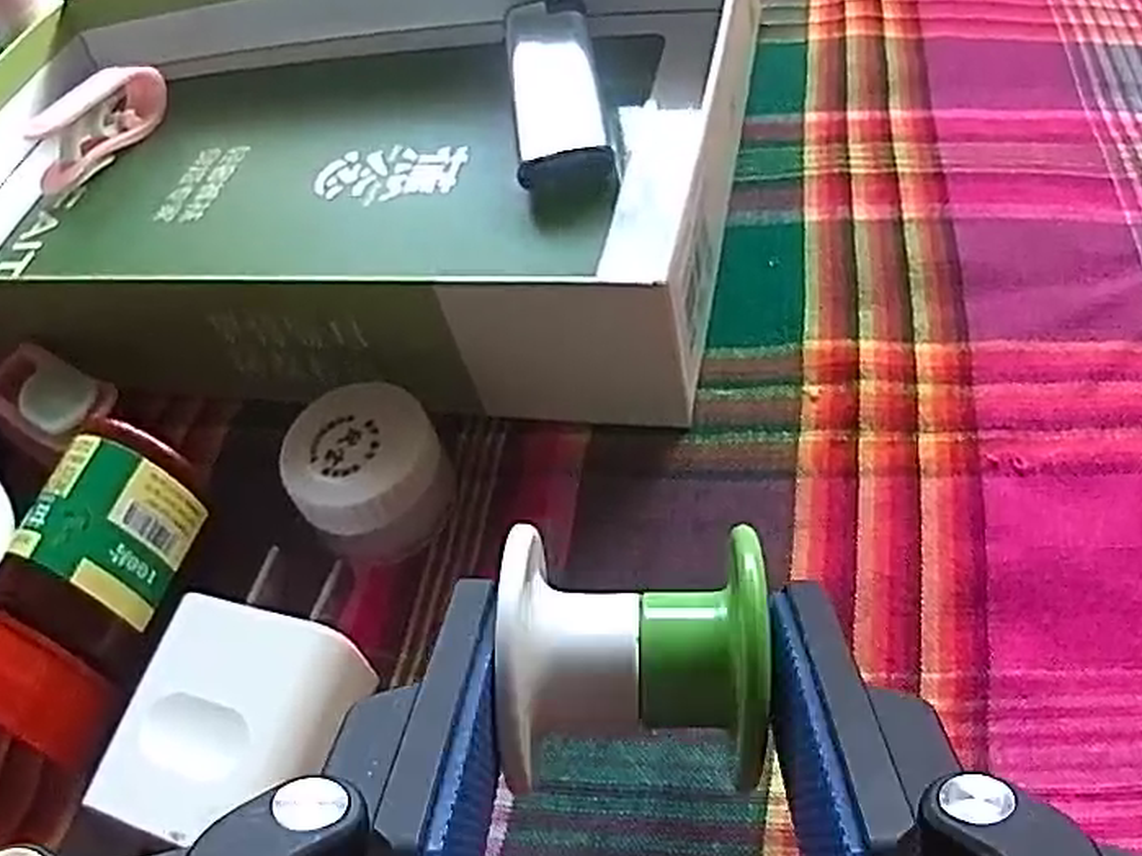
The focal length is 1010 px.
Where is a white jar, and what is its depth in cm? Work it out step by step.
Location: (360, 481)
Edges: (319, 397), (420, 548)
Apparent span = sqrt((420 - 319)^2 + (548 - 397)^2) = 182 px
Real span: about 3.1 cm
Depth = focal length * real span / apparent span = 1010 * 3.1 / 182 = 17.2 cm
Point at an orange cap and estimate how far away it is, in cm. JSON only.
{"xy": [26, 690], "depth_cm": 13.0}
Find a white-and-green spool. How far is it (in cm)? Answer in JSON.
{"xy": [637, 652], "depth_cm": 11.0}
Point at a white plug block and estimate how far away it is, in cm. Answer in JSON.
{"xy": [237, 717], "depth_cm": 12.9}
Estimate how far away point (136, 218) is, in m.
0.251
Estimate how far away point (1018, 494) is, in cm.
15.5
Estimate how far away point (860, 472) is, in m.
0.164
